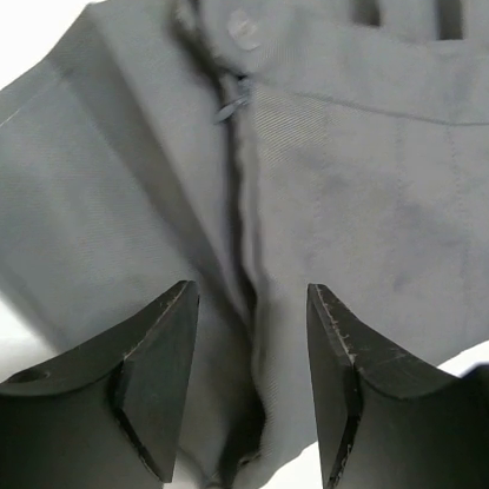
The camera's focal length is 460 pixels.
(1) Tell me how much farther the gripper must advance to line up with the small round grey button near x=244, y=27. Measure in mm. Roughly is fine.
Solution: About 85 mm
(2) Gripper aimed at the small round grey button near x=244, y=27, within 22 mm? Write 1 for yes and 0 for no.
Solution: 0
